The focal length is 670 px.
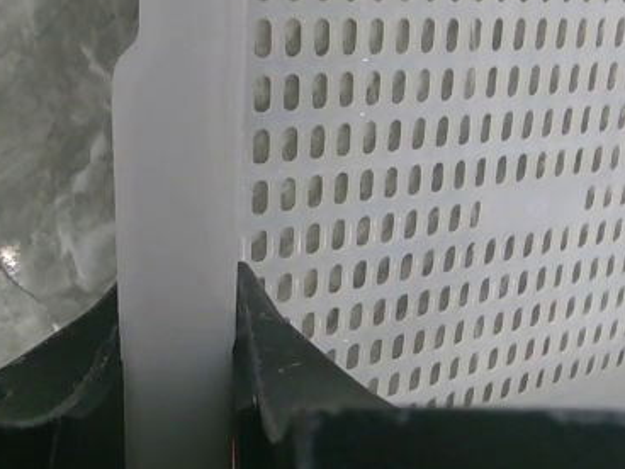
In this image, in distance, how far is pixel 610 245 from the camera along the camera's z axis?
292 millimetres

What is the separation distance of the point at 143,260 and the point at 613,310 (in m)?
0.27

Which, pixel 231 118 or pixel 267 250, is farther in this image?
pixel 267 250

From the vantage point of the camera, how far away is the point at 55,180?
17.7 centimetres

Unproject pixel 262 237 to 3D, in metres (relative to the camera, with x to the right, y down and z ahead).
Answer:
(-0.016, 0.001, 0.212)

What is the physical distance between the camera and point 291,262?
0.22 metres

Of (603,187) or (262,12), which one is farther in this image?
(603,187)

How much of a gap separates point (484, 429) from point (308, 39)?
6.91 inches

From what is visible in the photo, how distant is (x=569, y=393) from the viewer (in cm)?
30.5

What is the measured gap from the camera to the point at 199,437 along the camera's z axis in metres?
0.10

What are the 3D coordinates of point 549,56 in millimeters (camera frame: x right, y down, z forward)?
(83, -63, 245)

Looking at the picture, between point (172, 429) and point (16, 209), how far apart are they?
10.8 centimetres

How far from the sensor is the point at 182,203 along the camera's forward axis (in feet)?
0.28

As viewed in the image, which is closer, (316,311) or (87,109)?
(87,109)

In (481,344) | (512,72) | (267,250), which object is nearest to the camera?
(267,250)

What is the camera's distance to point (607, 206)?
284 millimetres

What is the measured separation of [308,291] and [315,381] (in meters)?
0.14

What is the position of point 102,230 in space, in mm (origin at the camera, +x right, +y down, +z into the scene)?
(-61, -1, 189)

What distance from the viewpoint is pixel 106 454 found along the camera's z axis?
0.07 meters

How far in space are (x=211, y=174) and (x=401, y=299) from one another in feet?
0.56

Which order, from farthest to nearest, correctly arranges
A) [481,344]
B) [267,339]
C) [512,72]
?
[481,344], [512,72], [267,339]

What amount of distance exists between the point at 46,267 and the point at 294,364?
0.399ft

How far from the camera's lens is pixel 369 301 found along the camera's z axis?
0.784 feet
